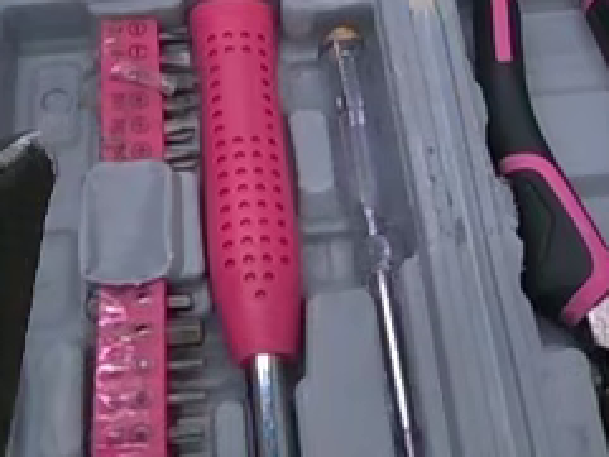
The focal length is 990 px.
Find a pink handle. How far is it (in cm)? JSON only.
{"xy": [253, 248], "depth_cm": 23.3}
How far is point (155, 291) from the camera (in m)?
0.23
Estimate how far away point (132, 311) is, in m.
0.23
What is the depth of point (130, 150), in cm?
25.1
